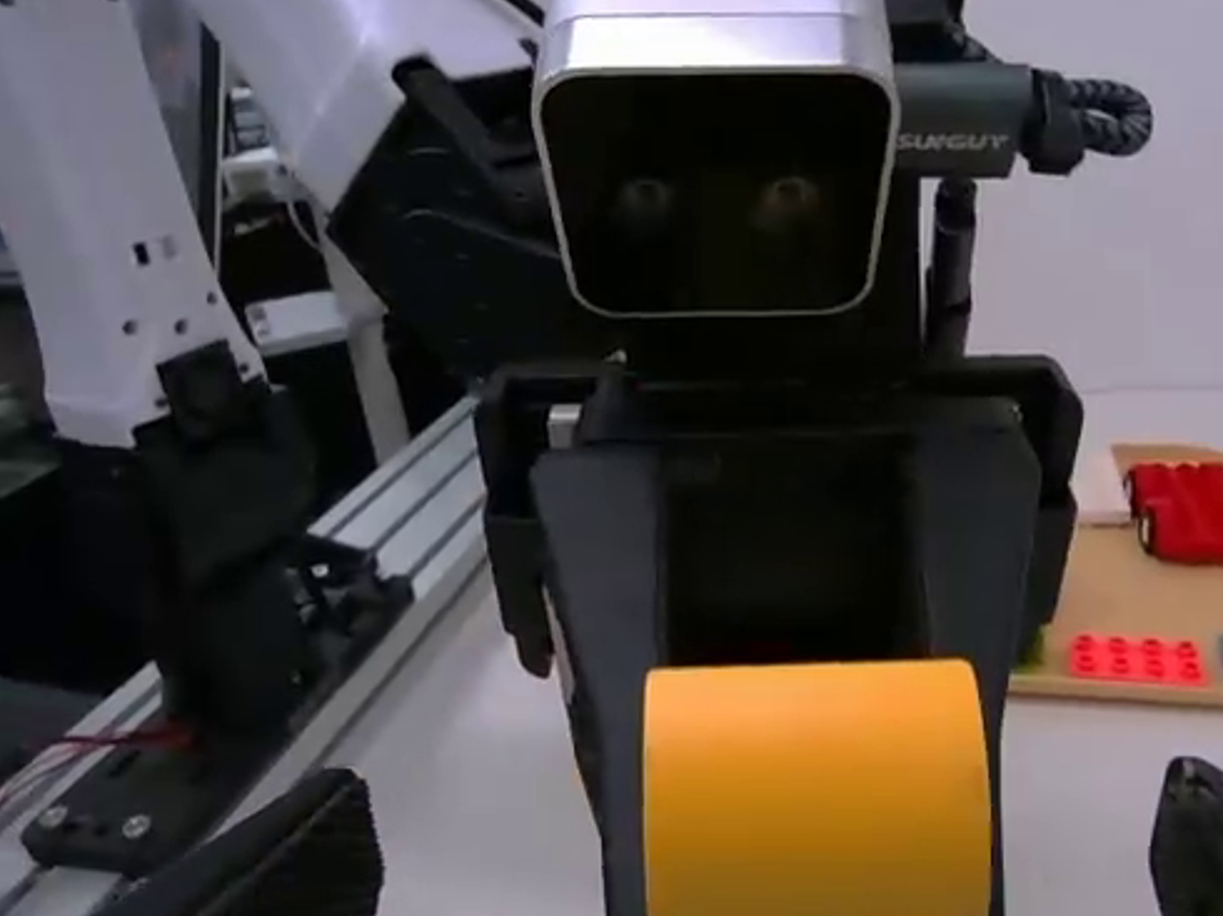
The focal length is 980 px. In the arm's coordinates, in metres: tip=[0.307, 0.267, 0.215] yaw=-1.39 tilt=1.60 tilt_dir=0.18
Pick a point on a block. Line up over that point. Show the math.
Block: at (819, 824)
Where the gripper would land: below the picture
Offset right in the picture ≈ 0.005 m
Offset up in the picture ≈ -0.007 m, ignoring height (the point only appears above the landing spot because of the viewpoint)
Picture right, in the arm's axes = (cos(yaw), sin(yaw)) = (cos(-1.39), sin(-1.39)) = (0.180, -0.984)
Picture up, in the arm's axes = (-sin(yaw), cos(yaw)) = (0.984, 0.180)
Move = offset right × picture right + offset up × picture up = 0.005 × (0.180, -0.984) + (-0.007) × (0.984, 0.180) = (-0.006, -0.006) m
Target = tip + move = (0.307, 0.267) + (-0.006, -0.006) = (0.301, 0.261) m
Length of the move = √((-0.006)² + (-0.006)²) = 0.008 m
Lined up to begin with (within 0.02 m)? 0.008 < 0.02, so yes
